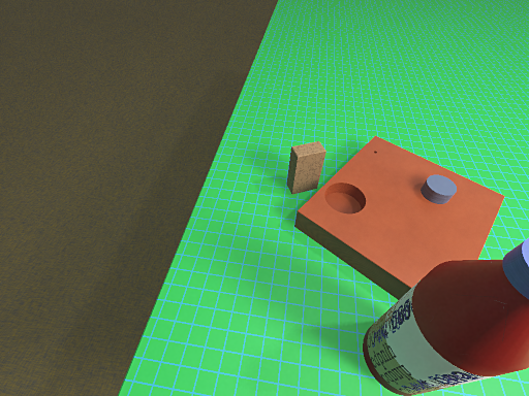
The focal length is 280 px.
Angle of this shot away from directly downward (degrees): 40
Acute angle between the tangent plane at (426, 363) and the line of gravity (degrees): 0
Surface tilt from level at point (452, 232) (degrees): 0
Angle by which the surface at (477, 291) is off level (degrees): 63
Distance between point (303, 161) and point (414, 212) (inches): 5.7
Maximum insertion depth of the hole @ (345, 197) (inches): 0.8
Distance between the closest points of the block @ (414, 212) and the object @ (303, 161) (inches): 0.6
